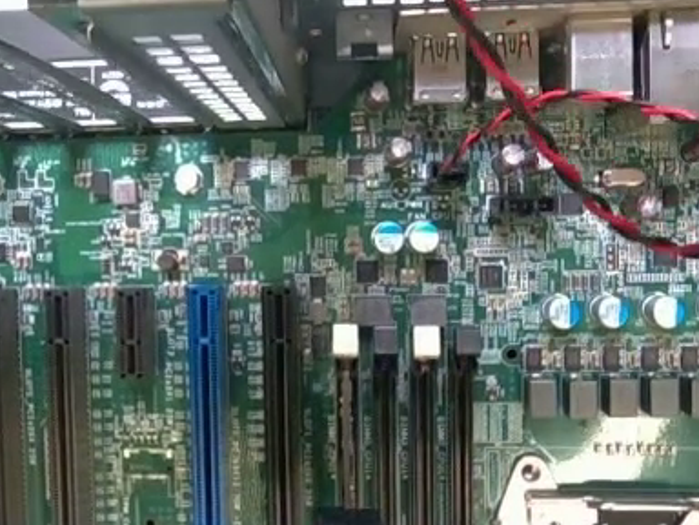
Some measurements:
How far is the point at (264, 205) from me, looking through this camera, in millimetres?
about 200 millimetres
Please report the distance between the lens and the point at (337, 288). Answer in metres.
about 0.201 metres
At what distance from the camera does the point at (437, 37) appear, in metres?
about 0.182 metres
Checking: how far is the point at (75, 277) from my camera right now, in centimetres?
about 20.1 centimetres
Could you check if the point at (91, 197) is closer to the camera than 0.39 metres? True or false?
true
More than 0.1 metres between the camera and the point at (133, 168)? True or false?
true
